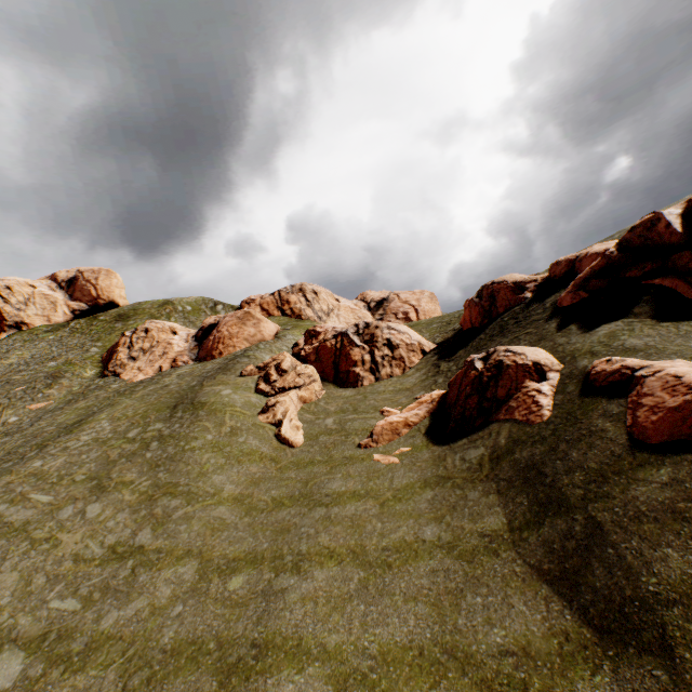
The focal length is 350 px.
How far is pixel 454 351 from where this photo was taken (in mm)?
27281

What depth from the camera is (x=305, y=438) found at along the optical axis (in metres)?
21.1

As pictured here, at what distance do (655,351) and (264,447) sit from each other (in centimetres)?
1835

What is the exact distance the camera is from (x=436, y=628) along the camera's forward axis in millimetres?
8125

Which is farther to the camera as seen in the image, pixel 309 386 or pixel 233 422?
pixel 309 386

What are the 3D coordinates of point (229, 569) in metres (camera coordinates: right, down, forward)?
(-4.03, 7.74, 12.00)

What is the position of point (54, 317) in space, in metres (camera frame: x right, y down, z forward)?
(-52.90, -5.20, 62.81)

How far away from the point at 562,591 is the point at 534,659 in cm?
157

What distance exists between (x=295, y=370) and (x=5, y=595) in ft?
60.6

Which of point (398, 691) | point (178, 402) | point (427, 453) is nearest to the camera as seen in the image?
point (398, 691)

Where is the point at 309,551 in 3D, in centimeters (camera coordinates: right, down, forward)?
(-123, 698, 1173)

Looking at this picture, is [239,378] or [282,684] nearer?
[282,684]

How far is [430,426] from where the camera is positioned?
703 inches

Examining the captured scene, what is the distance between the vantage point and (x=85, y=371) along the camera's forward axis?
42.3 meters

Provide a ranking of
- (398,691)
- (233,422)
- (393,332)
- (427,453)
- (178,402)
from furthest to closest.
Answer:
(393,332) > (178,402) > (233,422) > (427,453) > (398,691)

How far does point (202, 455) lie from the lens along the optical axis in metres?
19.3

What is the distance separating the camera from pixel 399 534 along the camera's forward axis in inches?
448

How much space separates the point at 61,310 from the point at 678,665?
8316cm

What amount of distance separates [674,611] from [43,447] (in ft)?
104

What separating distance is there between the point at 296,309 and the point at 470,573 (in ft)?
175

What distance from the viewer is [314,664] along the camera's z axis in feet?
26.3

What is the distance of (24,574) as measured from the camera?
1338 centimetres

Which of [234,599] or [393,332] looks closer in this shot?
[234,599]
